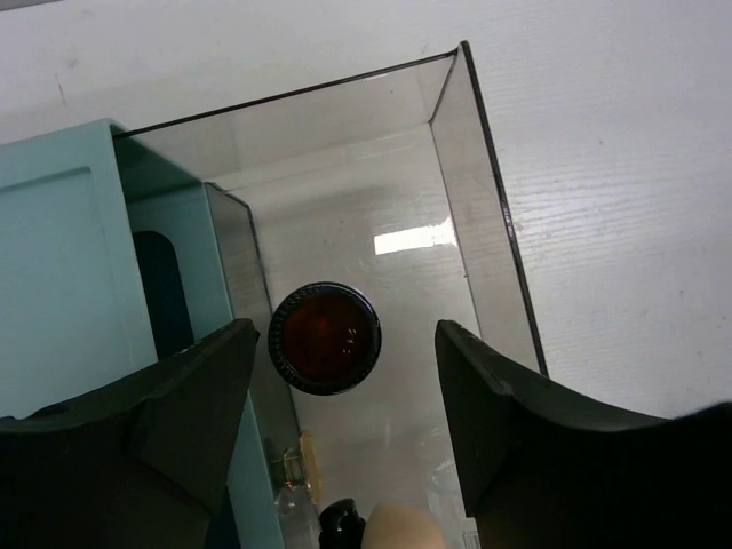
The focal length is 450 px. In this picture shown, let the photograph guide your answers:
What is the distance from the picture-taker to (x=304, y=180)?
0.30 meters

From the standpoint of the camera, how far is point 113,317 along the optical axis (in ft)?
0.48

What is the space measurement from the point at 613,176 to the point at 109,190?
0.959ft

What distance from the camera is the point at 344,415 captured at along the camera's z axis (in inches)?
11.75

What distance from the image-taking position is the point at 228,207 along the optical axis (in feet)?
0.82

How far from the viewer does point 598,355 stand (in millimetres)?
292

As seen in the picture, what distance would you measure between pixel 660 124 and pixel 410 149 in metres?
0.17

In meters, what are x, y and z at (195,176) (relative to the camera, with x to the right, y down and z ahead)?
(-0.082, -0.049, 0.209)

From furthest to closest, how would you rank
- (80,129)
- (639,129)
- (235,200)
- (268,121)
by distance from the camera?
(639,129), (235,200), (268,121), (80,129)

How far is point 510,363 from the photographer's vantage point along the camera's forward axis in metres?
0.10

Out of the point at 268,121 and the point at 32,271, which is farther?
the point at 268,121

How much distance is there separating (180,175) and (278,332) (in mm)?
83

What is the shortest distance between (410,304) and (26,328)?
207mm

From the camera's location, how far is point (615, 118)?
0.971 ft

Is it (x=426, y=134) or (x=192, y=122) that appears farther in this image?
(x=426, y=134)

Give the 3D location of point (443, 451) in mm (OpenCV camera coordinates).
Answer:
(49, 113, 295)

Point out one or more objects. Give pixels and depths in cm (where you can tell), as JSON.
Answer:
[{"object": "black cap", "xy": [340, 523], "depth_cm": 18.9}, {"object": "peach sponge", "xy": [396, 528]}]

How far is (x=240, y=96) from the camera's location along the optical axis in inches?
12.11
